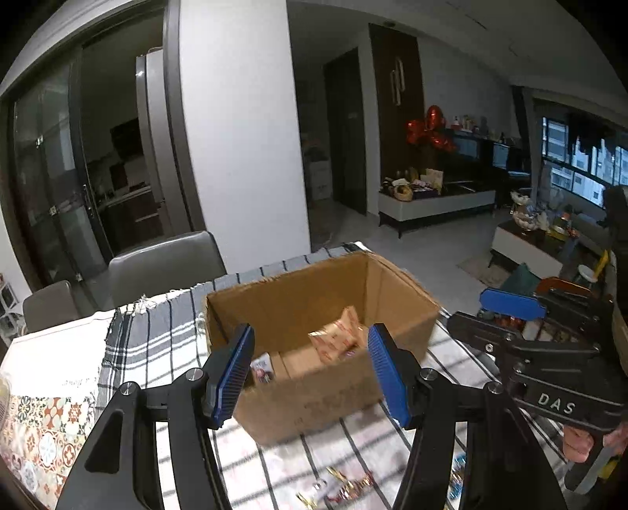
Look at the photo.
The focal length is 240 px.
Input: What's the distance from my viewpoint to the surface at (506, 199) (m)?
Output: About 2.73 m.
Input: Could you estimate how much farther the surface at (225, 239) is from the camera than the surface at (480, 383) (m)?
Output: About 1.06 m.
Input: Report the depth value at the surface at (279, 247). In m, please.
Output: About 1.48 m.
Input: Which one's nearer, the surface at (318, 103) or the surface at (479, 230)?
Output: The surface at (479, 230).
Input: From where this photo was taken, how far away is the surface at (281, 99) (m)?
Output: About 1.05 m.
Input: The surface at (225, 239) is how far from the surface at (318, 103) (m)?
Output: About 2.82 m.
